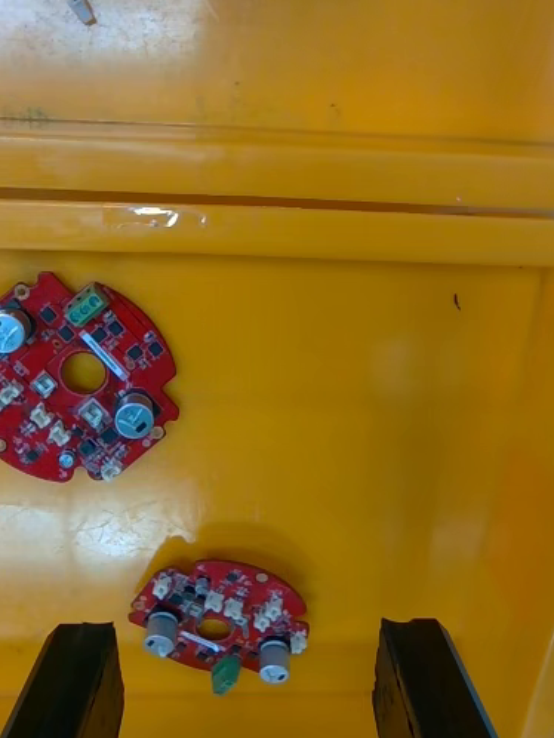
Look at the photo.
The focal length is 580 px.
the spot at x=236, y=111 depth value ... 22.6 cm
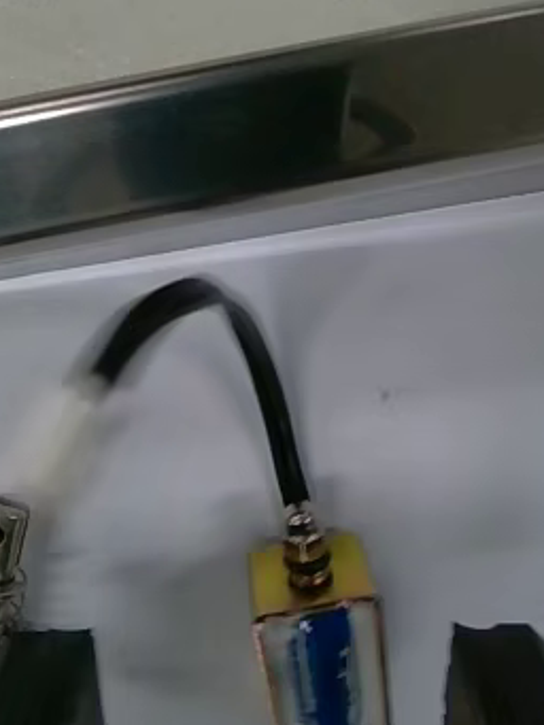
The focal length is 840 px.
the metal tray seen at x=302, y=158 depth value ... 7.8 cm
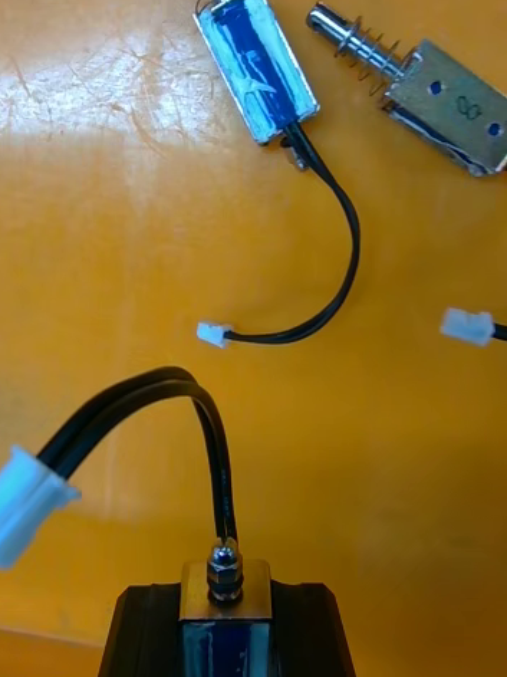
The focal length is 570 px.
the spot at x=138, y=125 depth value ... 13.6 cm
